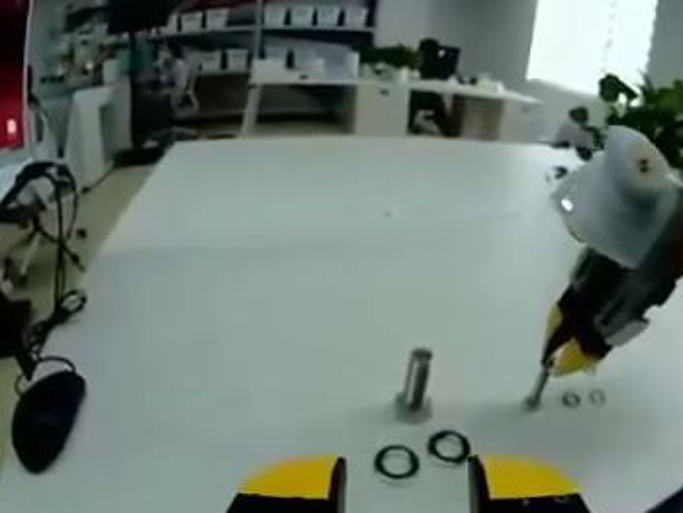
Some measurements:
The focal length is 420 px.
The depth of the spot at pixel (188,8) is 4.48m.
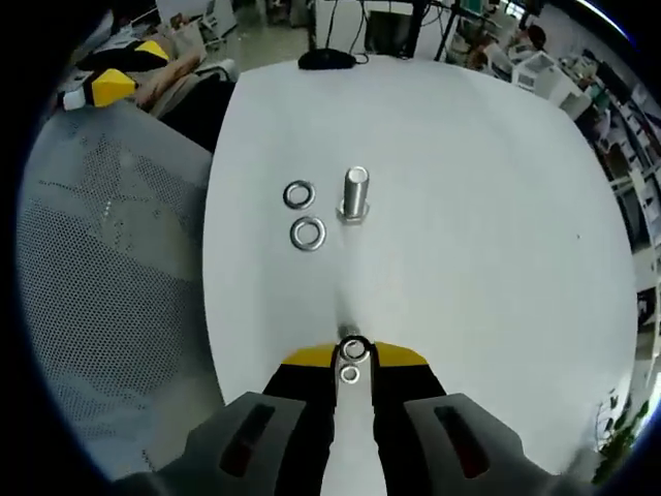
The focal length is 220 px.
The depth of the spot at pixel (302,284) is 0.21m.
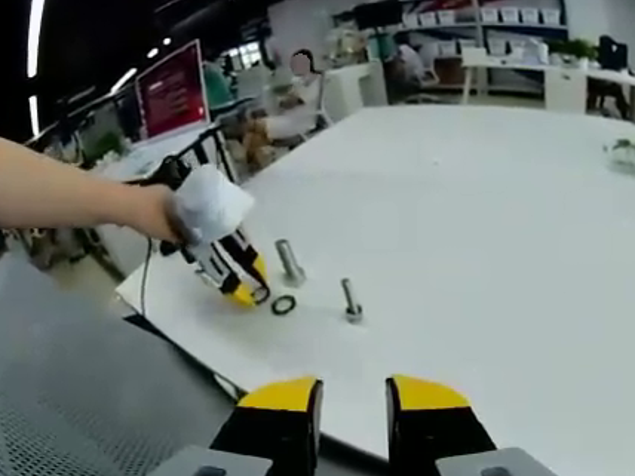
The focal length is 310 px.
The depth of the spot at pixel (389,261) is 0.43m.
